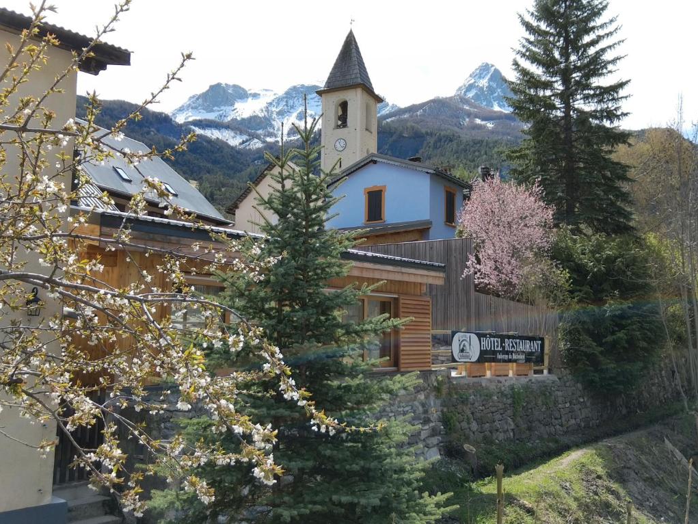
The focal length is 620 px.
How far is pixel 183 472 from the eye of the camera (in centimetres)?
363

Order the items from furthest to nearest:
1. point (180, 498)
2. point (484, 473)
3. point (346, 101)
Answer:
1. point (346, 101)
2. point (484, 473)
3. point (180, 498)

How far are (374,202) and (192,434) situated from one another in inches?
850

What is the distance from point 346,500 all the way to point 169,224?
4.34 meters

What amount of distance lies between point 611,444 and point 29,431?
43.2ft

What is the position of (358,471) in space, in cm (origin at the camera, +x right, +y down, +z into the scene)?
(10, 220, 653)

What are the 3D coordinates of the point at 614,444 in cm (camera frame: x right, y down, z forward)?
(655, 449, 1532)

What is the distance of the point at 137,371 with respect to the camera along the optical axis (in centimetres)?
397

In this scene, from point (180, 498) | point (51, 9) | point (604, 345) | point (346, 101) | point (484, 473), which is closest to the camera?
point (51, 9)

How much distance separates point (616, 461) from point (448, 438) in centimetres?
444

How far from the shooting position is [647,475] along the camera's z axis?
47.8 feet

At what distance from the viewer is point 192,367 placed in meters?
3.34

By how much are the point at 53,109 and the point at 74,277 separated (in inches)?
154

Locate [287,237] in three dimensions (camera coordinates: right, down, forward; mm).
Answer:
(-679, -268, 6864)

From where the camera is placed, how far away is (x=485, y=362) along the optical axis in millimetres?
14217

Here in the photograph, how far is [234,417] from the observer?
10.8ft

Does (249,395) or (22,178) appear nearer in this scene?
(22,178)

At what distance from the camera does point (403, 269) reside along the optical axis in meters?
12.4

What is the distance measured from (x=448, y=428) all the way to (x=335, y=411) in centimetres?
670

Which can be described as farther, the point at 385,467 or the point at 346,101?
the point at 346,101

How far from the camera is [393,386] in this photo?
6.98 m

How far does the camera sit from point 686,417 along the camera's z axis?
780 inches

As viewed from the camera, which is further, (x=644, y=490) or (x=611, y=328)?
(x=611, y=328)
